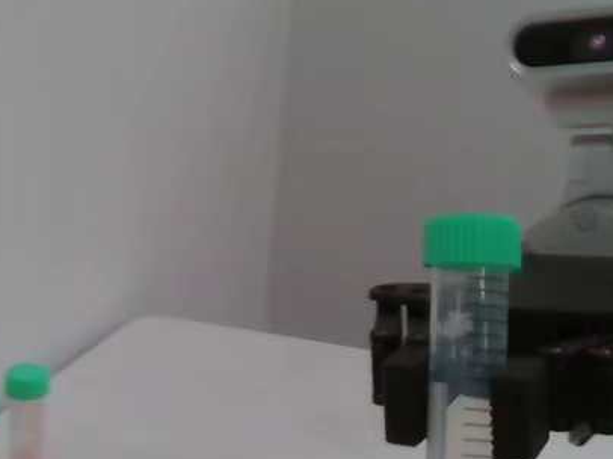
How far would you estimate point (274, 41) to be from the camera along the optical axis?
3.985 feet

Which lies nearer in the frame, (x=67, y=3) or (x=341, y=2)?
(x=67, y=3)

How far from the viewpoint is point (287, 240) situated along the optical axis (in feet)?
4.333

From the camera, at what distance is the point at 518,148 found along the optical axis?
1.218 meters

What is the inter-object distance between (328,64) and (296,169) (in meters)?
0.154

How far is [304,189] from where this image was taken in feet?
4.268

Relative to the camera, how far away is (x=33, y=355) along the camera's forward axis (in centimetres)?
74.1

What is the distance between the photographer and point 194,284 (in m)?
1.057

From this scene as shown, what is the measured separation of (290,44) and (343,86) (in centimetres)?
9.5

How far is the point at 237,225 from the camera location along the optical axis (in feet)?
3.852

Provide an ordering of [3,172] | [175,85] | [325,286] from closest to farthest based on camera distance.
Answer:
[3,172]
[175,85]
[325,286]

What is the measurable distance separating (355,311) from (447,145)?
27.1cm

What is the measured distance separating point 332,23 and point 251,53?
0.166 metres

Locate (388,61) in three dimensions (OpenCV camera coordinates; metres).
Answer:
(0.110, -0.227, 1.239)

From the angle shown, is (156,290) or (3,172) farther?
(156,290)

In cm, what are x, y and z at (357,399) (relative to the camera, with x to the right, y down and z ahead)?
(4.1, 14.0, 76.7)

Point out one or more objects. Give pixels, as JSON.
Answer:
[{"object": "tube", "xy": [464, 399]}]

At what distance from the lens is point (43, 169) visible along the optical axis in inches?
28.17
